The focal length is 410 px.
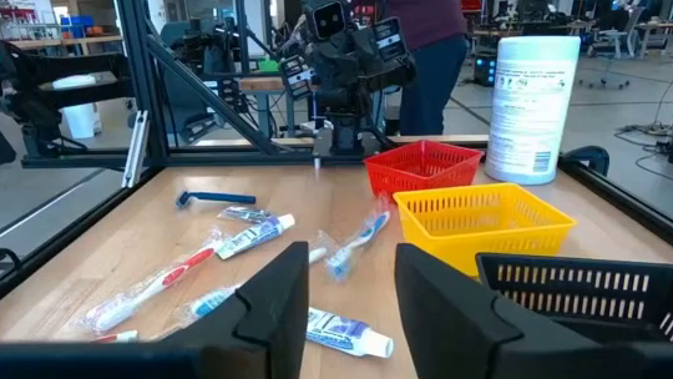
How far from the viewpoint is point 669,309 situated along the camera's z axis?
330mm

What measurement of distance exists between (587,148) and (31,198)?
306.3 centimetres

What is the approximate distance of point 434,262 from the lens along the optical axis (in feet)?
0.301

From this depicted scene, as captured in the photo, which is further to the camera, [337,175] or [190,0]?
[190,0]

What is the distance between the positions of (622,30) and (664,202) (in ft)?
8.728

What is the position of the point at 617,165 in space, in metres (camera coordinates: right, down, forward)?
(2.141, -0.184, 3.158)

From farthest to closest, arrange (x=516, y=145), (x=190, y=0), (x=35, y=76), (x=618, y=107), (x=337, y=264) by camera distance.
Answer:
(x=618, y=107) → (x=190, y=0) → (x=35, y=76) → (x=516, y=145) → (x=337, y=264)

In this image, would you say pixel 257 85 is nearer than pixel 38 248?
No

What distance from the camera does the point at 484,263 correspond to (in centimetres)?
34.9

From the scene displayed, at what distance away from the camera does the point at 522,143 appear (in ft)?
2.036

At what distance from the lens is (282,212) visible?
56.6 centimetres

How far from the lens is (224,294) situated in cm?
38.6

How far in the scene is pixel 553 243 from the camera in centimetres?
39.3

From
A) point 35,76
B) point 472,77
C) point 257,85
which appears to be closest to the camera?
point 35,76

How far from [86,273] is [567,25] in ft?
16.333

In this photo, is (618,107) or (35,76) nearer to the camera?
(35,76)

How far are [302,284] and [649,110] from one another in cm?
499.2

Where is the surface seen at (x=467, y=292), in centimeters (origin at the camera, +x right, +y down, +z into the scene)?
(2.4, 1.9, 7.6)

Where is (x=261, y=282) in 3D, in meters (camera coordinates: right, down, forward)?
(-0.015, 0.018, 0.079)

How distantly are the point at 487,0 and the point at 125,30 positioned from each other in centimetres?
467.3

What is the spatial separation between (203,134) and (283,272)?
84.6cm

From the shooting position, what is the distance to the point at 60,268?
436 mm

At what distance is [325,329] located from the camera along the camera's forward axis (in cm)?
33.1
